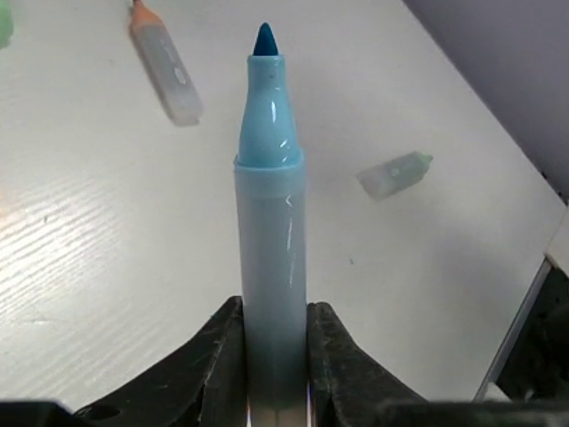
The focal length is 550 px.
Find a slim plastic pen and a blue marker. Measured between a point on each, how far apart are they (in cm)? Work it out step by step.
Slim plastic pen: at (177, 92), depth ≈ 36.6 cm
Blue marker: at (271, 172), depth ≈ 10.4 cm
Offset across the image ≈ 12.0 cm
Depth offset = 36.6 − 10.4 = 26.2 cm
Total distance = √(offset across the image² + depth offset²) = √(12.0² + 26.2²) = 28.8 cm
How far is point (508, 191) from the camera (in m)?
0.595
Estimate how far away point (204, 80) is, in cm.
40.2
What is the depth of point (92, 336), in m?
0.273
